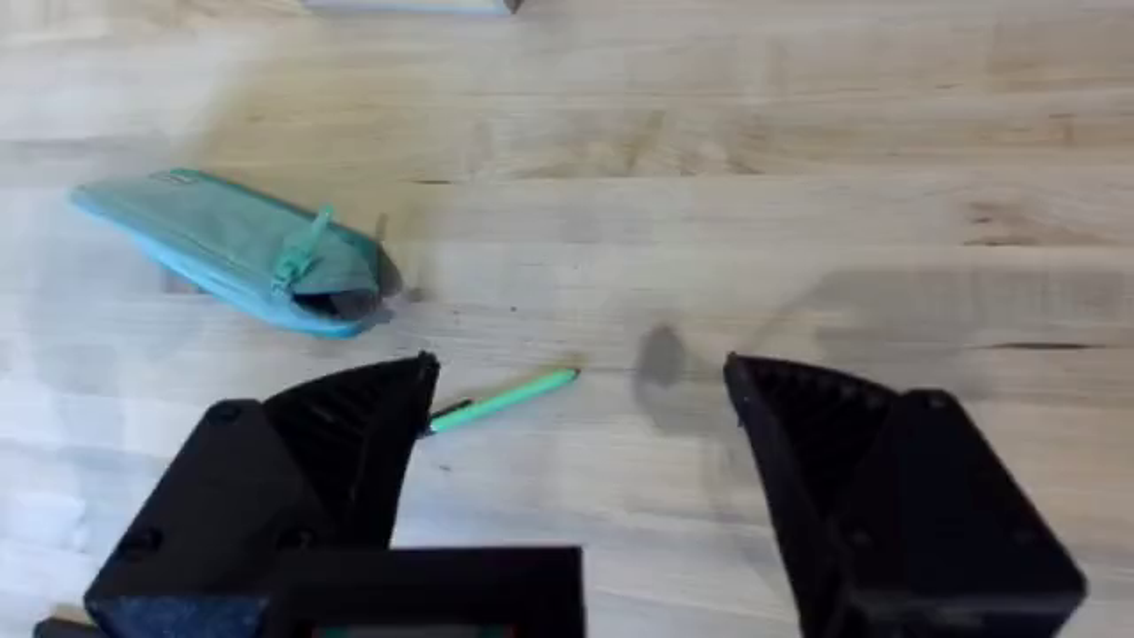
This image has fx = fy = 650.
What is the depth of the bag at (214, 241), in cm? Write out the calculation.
Actual size ≈ 21.3 cm
Edges: (72, 201), (377, 288)
Size in pixels = √((377 - 72)² + (288 - 201)²) = 317 px
Distance from the camera = focal length · actual size / size in pixels = 650 · 21.3 / 317 = 43.7 cm
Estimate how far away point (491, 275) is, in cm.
47.0
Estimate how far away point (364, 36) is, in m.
0.51
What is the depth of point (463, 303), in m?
0.48
